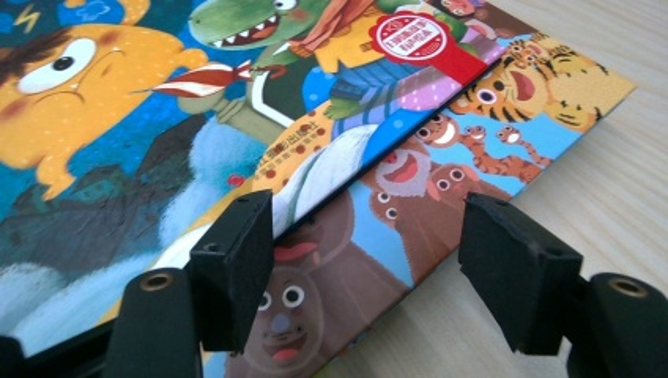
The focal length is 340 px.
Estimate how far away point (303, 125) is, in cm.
11.7
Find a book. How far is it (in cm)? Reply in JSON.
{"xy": [181, 104], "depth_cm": 12.2}
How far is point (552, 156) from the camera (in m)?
0.128
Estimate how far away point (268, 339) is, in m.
0.097
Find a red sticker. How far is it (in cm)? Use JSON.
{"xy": [411, 37], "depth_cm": 15.7}
